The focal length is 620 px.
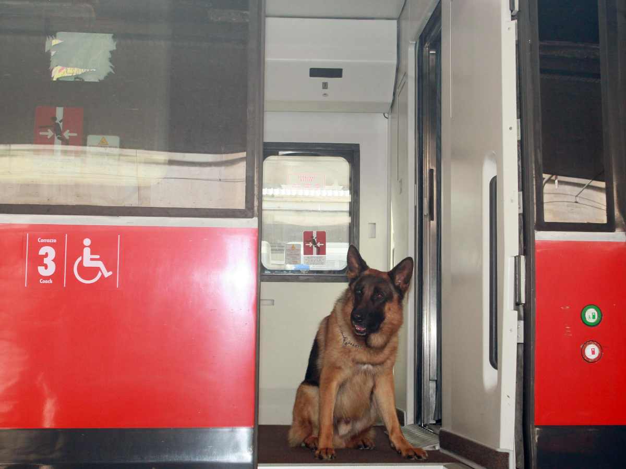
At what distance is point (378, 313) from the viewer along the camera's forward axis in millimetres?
3582

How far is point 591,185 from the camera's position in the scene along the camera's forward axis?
228 cm

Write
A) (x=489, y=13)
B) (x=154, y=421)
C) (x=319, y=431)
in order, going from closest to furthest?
(x=154, y=421), (x=489, y=13), (x=319, y=431)

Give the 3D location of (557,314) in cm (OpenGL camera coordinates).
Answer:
(88, -29, -222)

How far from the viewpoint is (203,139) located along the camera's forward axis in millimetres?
2209

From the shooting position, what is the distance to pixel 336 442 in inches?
138

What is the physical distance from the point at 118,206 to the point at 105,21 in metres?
0.68

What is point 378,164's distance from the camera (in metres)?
4.76

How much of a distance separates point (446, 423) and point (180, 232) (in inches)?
64.4

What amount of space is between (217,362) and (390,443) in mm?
1684

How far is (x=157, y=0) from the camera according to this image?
89.2 inches

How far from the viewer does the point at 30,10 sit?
2.25m

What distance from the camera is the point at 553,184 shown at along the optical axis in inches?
89.5

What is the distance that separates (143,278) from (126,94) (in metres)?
0.67

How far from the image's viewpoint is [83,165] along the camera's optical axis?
7.13 feet

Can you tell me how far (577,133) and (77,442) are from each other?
6.88 feet

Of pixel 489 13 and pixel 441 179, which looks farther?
pixel 441 179

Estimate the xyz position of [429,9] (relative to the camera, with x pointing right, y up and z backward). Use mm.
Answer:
(688, 1328, -3637)

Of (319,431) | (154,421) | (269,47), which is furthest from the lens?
(269,47)

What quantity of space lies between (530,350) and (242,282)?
106 centimetres

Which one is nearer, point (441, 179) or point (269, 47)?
point (441, 179)

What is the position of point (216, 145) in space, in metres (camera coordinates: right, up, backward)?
(-0.35, 0.32, -2.21)

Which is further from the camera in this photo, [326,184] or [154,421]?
[326,184]
